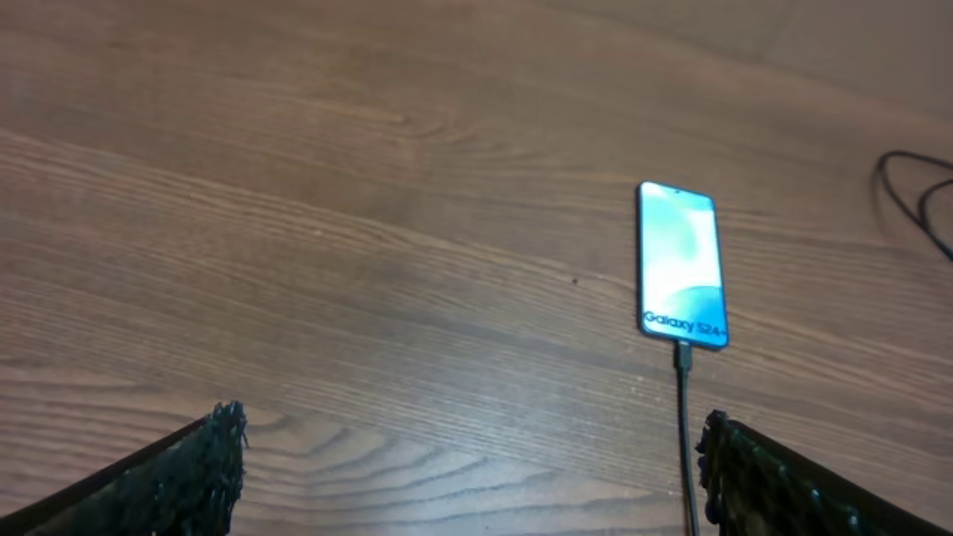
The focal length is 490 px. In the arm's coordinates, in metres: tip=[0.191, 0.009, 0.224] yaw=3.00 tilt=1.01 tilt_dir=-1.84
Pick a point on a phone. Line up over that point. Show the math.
Phone: pixel (682, 311)
Where the gripper would land: (394, 520)
Error right in the picture: about 0.216 m
Error up in the picture: about 0.154 m
Picture right, in the arm's axes = (cos(yaw), sin(yaw)) = (cos(3.00), sin(3.00)) = (-0.990, 0.141)
Picture up, in the arm's axes = (-sin(yaw), cos(yaw)) = (-0.141, -0.990)
Move = error right * picture right + error up * picture up = 0.216 * (-0.990, 0.141) + 0.154 * (-0.141, -0.990) = (-0.236, -0.122) m
Target = tip + move = (0.191, 0.009) + (-0.236, -0.122) = (-0.045, -0.113) m
Length of the move = sqrt((-0.236)^2 + (-0.122)^2) = 0.266 m
Lined up already (within 0.02 m)? 0.266 >= 0.02, so no
